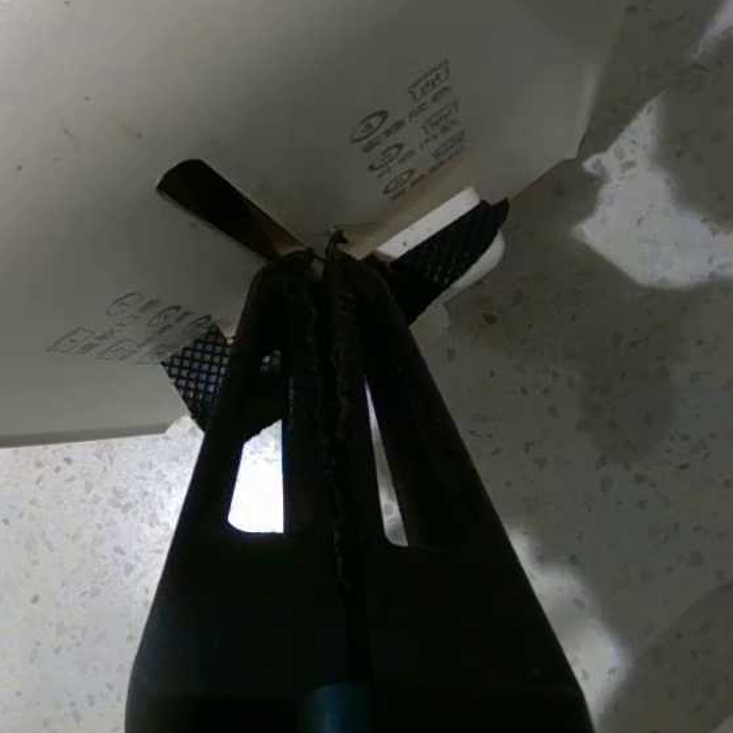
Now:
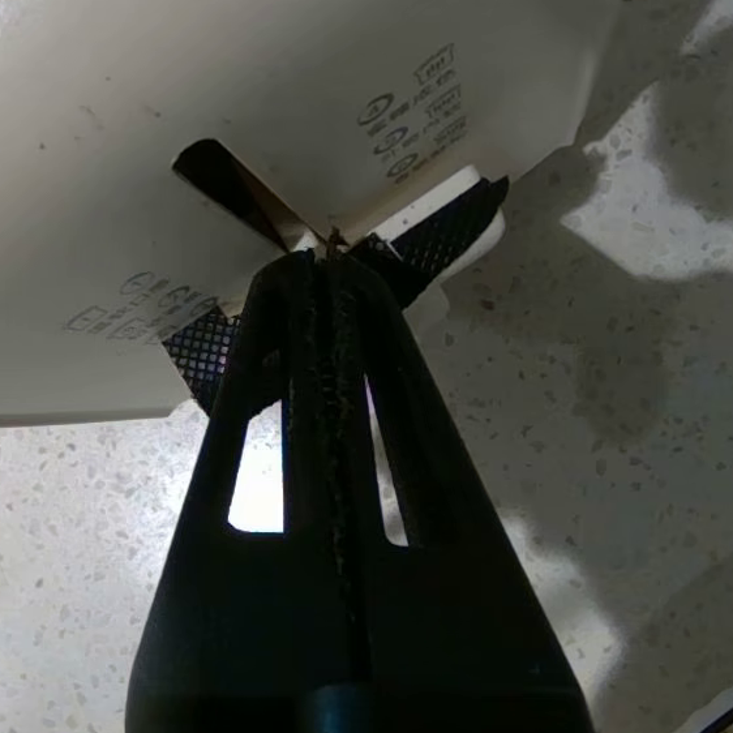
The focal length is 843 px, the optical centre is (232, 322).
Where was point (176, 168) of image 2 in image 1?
[160, 189]
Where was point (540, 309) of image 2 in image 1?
[543, 323]
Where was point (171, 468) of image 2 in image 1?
[169, 483]
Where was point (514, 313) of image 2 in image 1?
[517, 327]
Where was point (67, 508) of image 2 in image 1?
[63, 523]
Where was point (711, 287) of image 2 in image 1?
[718, 301]
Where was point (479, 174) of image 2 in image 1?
[478, 196]
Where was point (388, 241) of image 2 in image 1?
[387, 259]
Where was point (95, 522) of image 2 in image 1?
[92, 538]
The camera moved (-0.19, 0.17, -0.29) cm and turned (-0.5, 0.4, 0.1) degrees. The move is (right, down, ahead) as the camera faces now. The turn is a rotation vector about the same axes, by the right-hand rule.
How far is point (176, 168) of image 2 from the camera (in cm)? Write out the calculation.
Same point in image 1: (160, 189)
Lens distortion: small
Corrected for the turn = (160, 189) rotated by (0.5, -0.4, -0.1) degrees = (154, 181)
Disparity in x = 154 - 176 = -22 px
Pixels from centre = 154 - 232 = -78 px
Depth = (focal length * move right - pixels from centre * move ahead) / disparity = (843 * (-0.19) - (-78) * (-0.29)) / (-22) = (-160.17 - 22.62) / (-22) = -182.79 / (-22) = 8.3 cm
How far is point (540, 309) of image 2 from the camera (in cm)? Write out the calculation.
Same point in image 1: (543, 323)
Lens distortion: small
Corrected for the turn = (543, 323) rotated by (0.5, -0.4, -0.1) degrees = (536, 315)
Disparity in y = 315 - 309 = 6 px, too small to triangulate
Depth by eye: about 21.7 cm
